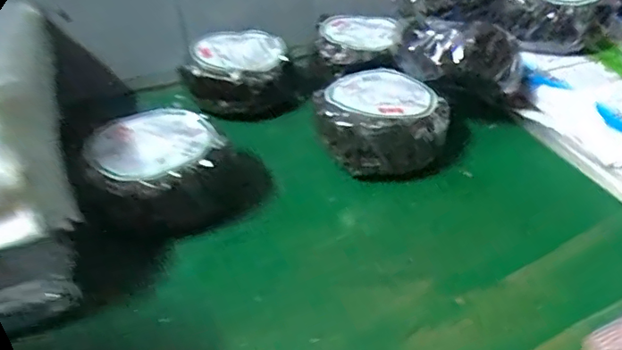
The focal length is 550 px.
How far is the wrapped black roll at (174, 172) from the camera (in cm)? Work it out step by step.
Edges: (78, 172), (270, 173)
Actual size ≈ 24.3 cm
Apparent size = √((270 − 78)² + (173 − 172)²) = 192 px
Depth = focal length × actual size ÷ apparent size = 550 × 24.3 ÷ 192 = 69.6 cm
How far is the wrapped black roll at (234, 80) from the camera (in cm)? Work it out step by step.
Edges: (179, 75), (302, 75)
Actual size ≈ 20.6 cm
Apparent size = 302 − 179 = 123 px
Depth = focal length × actual size ÷ apparent size = 550 × 20.6 ÷ 123 = 92.1 cm
